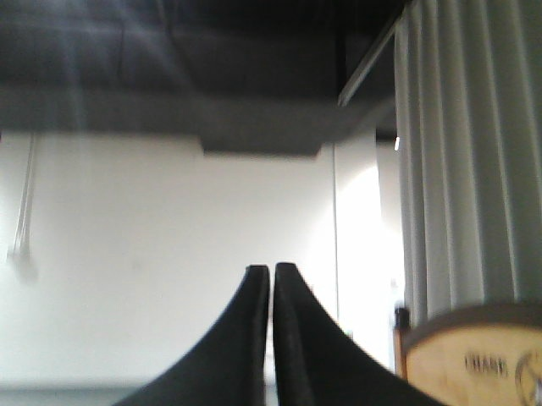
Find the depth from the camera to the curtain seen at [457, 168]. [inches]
54.6in.
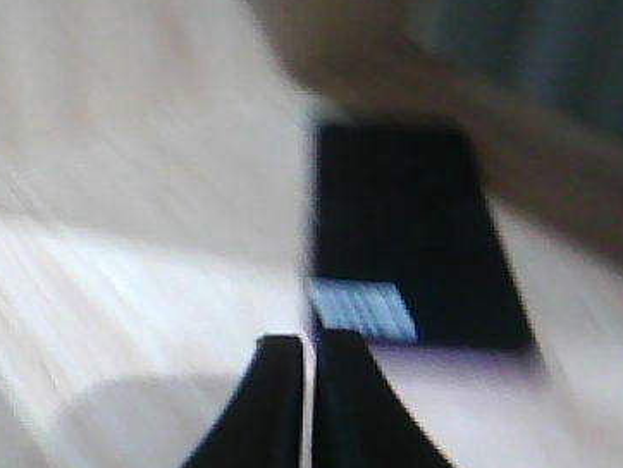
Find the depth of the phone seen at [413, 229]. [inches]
13.3in.
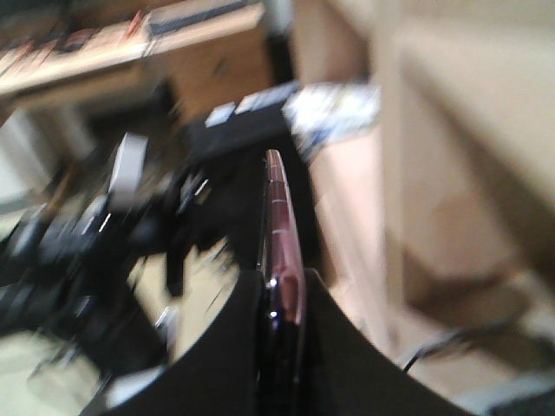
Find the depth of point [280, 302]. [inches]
3.7in.
